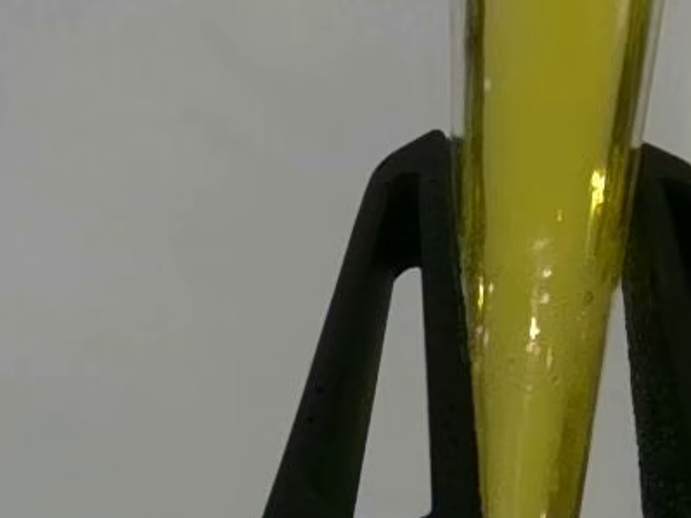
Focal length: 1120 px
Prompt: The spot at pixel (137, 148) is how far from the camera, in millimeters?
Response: It's 271 millimeters away.

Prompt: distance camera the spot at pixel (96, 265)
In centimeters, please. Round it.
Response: Estimated at 32 centimeters.

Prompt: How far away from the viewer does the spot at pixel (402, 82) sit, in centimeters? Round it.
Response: Depth: 23 centimeters.

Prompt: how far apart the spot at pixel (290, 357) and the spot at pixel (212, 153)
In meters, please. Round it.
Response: Best guess: 0.09 meters.

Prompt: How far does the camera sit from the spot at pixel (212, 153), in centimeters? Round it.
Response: Its depth is about 26 centimeters.

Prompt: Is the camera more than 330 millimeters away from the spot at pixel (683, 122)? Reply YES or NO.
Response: NO

